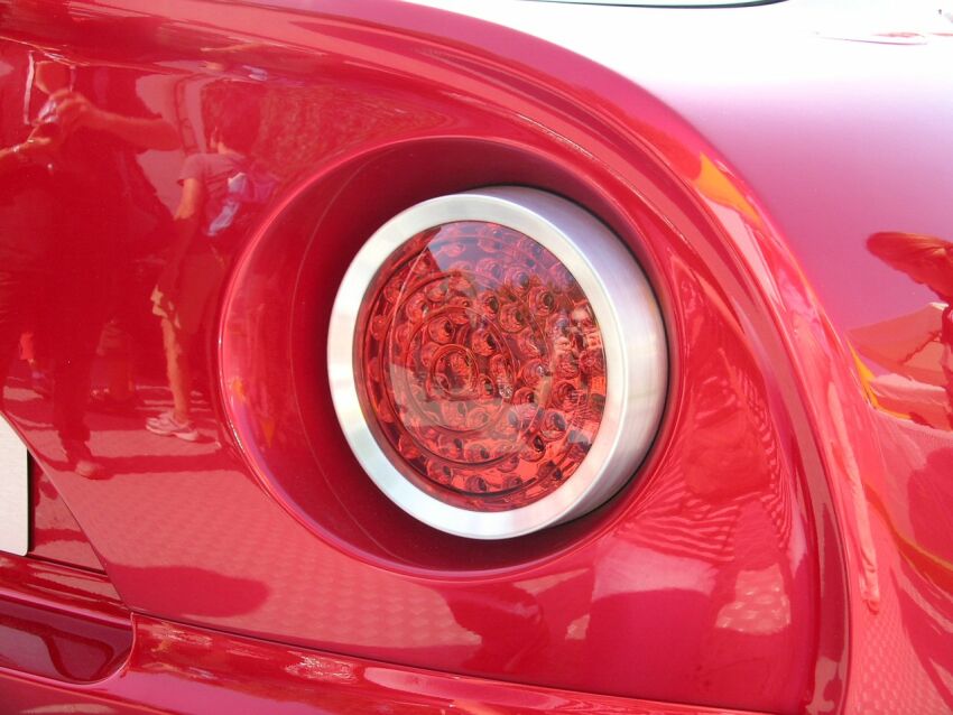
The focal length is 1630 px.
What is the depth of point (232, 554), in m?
0.678
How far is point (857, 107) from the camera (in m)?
0.639
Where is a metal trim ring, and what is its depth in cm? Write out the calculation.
Pixel: (620, 347)
Edges: (449, 532), (583, 210)
Span in the image = sqrt((583 - 449)**2 + (532 - 210)**2) = 349 px
Real span ~ 13.0 cm
Distance from the camera = focal length * real span / span in the image = 1630 * 13.0 / 349 = 60.7 cm
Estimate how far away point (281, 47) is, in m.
0.632
